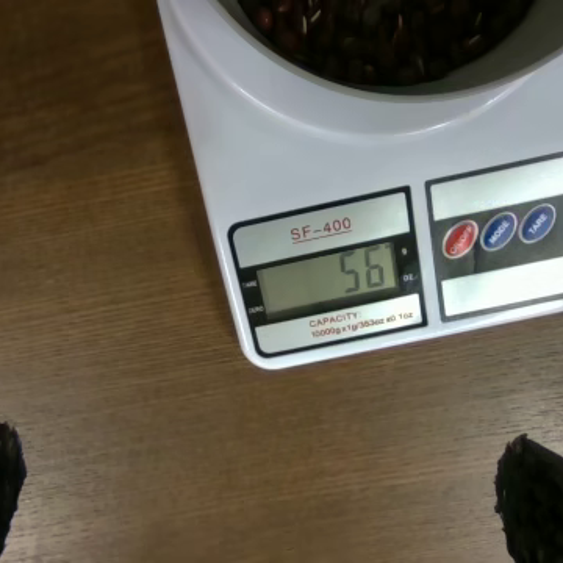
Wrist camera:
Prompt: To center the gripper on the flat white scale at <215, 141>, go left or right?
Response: left

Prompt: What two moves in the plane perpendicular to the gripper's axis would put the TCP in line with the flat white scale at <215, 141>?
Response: Left: 19 mm, up: 38 mm

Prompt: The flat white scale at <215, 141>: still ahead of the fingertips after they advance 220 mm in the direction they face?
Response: Nope

